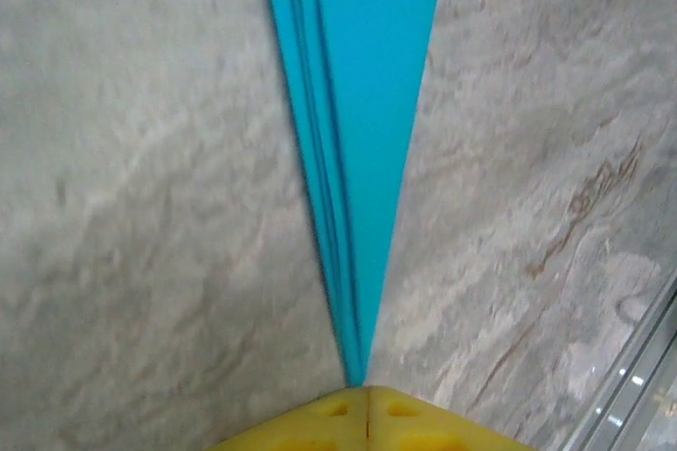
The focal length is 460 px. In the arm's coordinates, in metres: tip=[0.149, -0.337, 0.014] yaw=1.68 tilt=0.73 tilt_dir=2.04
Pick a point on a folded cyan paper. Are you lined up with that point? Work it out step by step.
Folded cyan paper: pixel (370, 136)
Spot straight below the gripper: (358, 409)
Offset right in the image ≈ 0.000 m
Offset up in the image ≈ 0.055 m
Image right, in the arm's axes = (cos(yaw), sin(yaw)) = (cos(1.68), sin(1.68)) = (-0.109, 0.994)
Image up, in the arm's axes = (-sin(yaw), cos(yaw)) = (-0.994, -0.109)
Move = offset right × image right + offset up × image up = 0.000 × (-0.109, 0.994) + 0.055 × (-0.994, -0.109) = (-0.055, -0.006) m
Target = tip + move = (0.149, -0.337) + (-0.055, -0.006) = (0.094, -0.343) m
Length of the move = √((-0.055)² + (-0.006)²) = 0.055 m
Lined up (within 0.02 m)? 0.055 ≥ 0.02, so no
